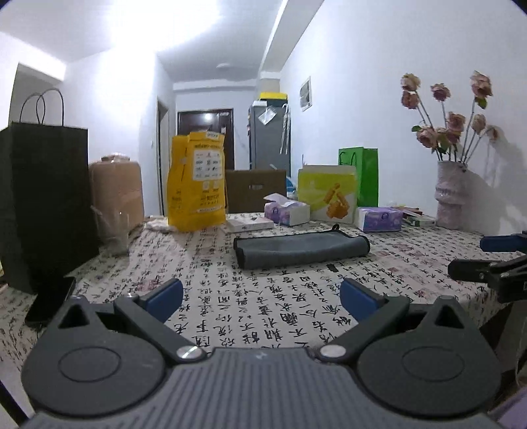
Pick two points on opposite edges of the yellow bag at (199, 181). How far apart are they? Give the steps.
Real span ≈ 18.6 cm
Edges: (167, 182), (224, 181)
Span in the image = sqrt((224 - 167)^2 + (182 - 181)^2) = 57 px
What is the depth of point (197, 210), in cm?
74.2
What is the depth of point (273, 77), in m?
3.69
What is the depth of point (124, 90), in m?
2.47
